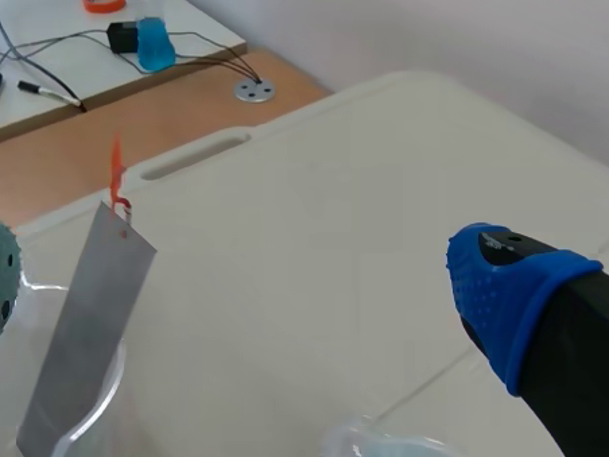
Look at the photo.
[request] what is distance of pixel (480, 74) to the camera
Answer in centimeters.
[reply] 66.6 cm.
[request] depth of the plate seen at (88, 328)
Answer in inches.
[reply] 9.3 in.
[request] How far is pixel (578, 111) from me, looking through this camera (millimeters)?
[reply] 587 mm.
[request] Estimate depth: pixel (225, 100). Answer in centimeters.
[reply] 89.8 cm.
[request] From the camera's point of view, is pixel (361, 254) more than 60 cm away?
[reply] No.
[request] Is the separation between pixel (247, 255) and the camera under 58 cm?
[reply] Yes.
